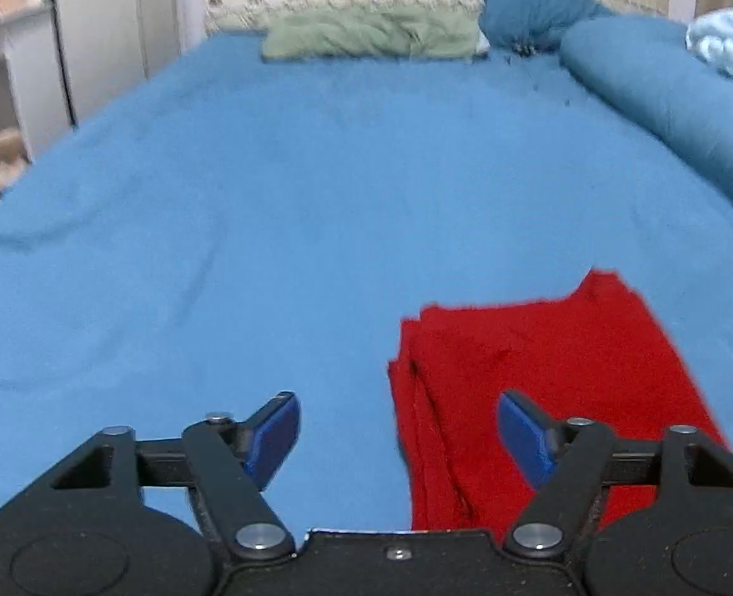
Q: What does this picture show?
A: A black two-fingered gripper is above a bed with a blue cover, with a folded red cloth in front of it and pillows at the far end.
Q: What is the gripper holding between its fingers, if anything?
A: The gripper isn't holding anything between its fingers.
Q: Please determine how far apart the point at (232, 38) and the smooth blue bedsheet seen at (292, 211) are.
A: Approximately 124.2 centimetres.
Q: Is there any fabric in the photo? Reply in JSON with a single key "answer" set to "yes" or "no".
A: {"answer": "yes"}
Q: Quick one: depth of the smooth blue bedsheet seen at (292, 211)?
A: Approximately 50.9 centimetres.
Q: Does the point at (535, 39) fall at a range of less than 70 centimetres from the camera? (yes/no)
A: No.
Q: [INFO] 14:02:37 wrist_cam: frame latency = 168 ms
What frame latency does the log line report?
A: The log line reports a frame latency of 168 ms.
Q: The point at (260, 322) further away than the point at (512, 36)? (yes/no)
A: No.
